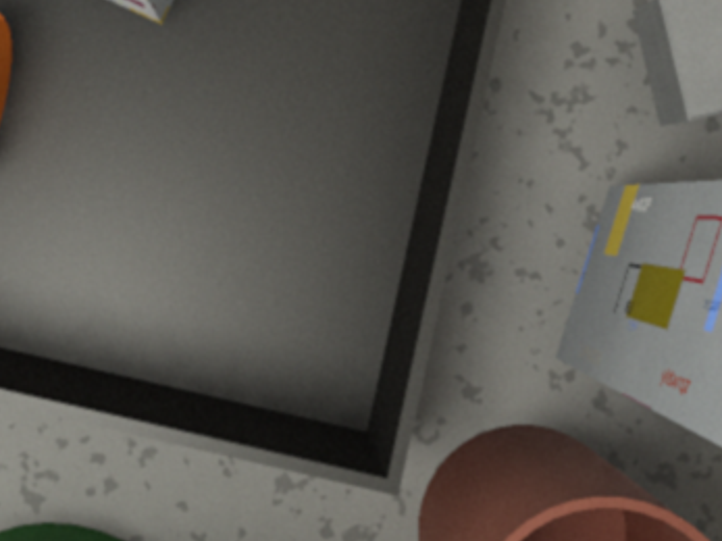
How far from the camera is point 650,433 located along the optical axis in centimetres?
43.8

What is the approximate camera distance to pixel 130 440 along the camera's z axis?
42.2 centimetres

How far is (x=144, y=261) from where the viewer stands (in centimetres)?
41.6

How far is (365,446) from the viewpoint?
39.7cm
